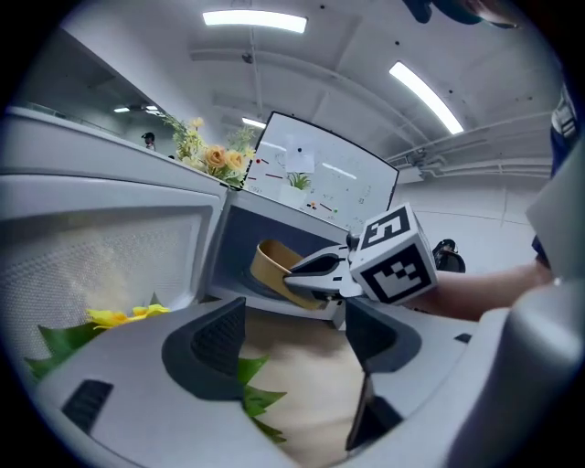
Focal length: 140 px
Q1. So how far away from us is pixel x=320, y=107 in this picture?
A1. As far as I can tell, pixel x=320, y=107 is 240.2 centimetres from the camera.

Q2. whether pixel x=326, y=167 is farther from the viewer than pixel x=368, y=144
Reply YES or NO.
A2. NO.

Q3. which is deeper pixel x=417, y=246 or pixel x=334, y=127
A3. Between pixel x=334, y=127 and pixel x=417, y=246, the one that lies farther from the camera is pixel x=334, y=127.

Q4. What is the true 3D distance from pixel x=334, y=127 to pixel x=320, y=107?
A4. Pixel x=334, y=127 and pixel x=320, y=107 sit about 67.9 centimetres from each other.

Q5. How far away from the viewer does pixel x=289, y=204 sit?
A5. The depth at pixel x=289, y=204 is 33.6 centimetres.

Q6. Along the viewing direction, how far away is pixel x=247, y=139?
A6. Pixel x=247, y=139 has a depth from the camera of 23.5 centimetres.

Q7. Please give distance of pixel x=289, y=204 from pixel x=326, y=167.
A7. A straight line from pixel x=289, y=204 to pixel x=326, y=167 would be 81.5 centimetres long.

